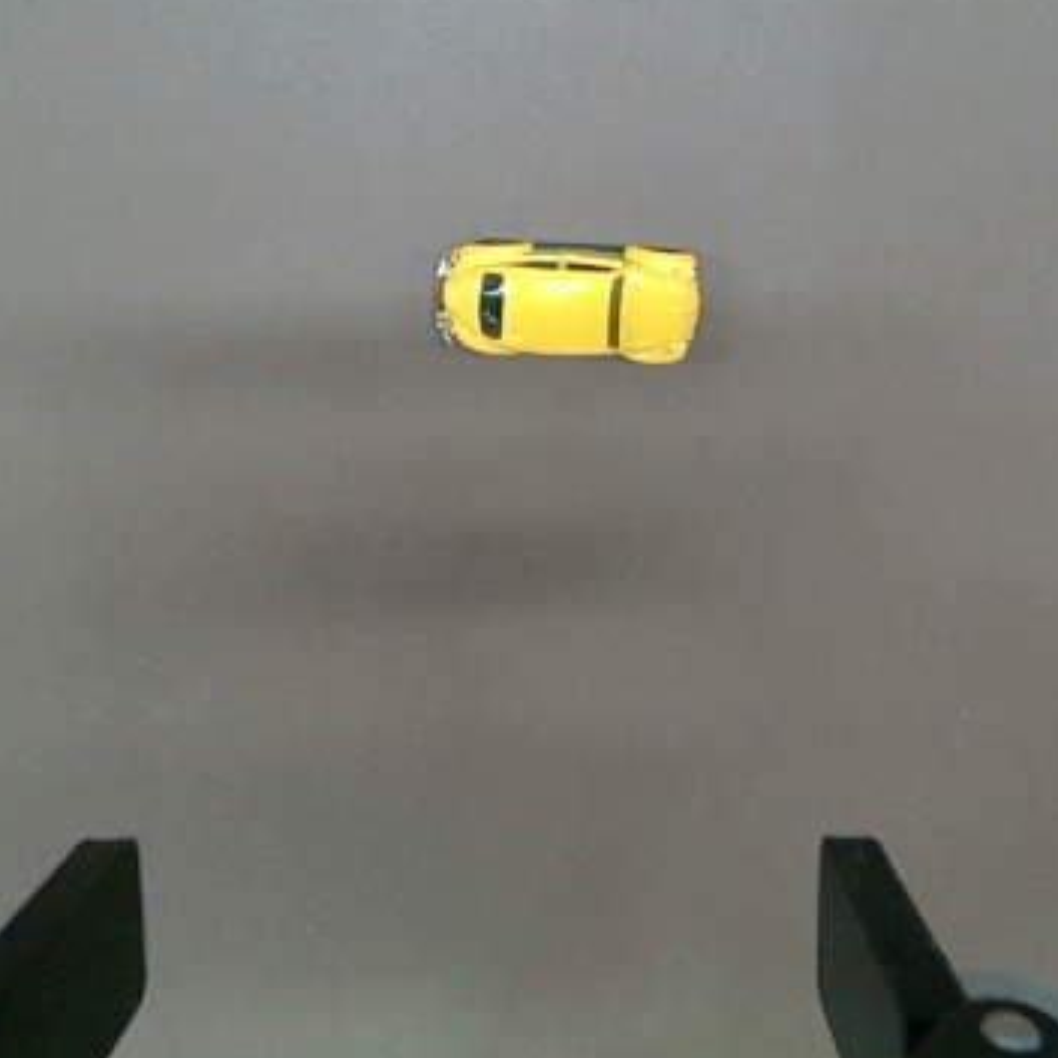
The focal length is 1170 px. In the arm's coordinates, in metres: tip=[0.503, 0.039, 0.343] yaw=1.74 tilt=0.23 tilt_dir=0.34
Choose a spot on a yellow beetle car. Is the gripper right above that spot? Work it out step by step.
Yellow beetle car: at (509, 299)
Spot straight below the gripper: (495, 330)
Offset right in the image ≈ 0.006 m
Offset up in the image ≈ 0.013 m
Image right, in the arm's axes = (cos(yaw), sin(yaw)) = (cos(1.74), sin(1.74)) = (-0.168, 0.986)
Image up, in the arm's axes = (-sin(yaw), cos(yaw)) = (-0.986, -0.168)
Move = offset right * image right + offset up * image up = 0.006 * (-0.168, 0.986) + 0.013 * (-0.986, -0.168) = (-0.014, 0.004) m
New position = tip + move = (0.503, 0.039) + (-0.014, 0.004) = (0.489, 0.043) m
Length of the move = sqrt((-0.014)^2 + 0.004^2) = 0.015 m
Lined up (within 0.02 m)? 0.015 < 0.02, so yes
